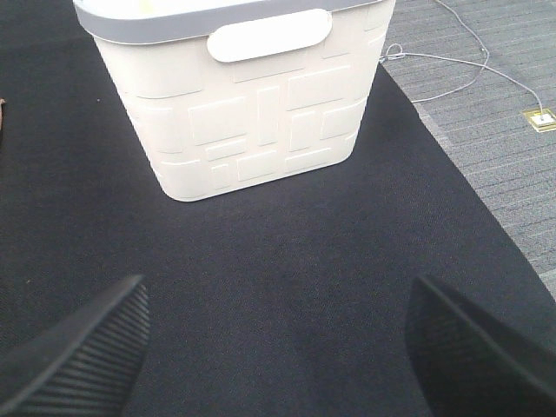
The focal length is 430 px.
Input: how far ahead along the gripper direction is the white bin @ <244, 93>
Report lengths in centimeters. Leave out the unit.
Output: 24.7
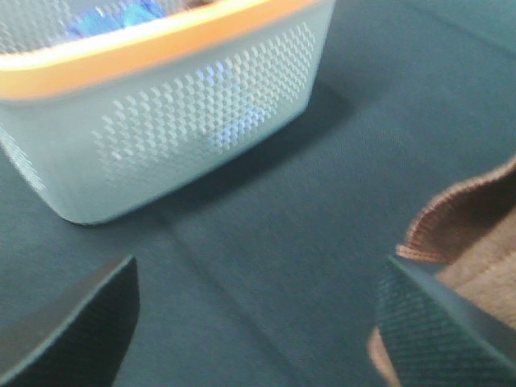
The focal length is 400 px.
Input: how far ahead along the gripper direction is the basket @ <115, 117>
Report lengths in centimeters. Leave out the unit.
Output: 18.4
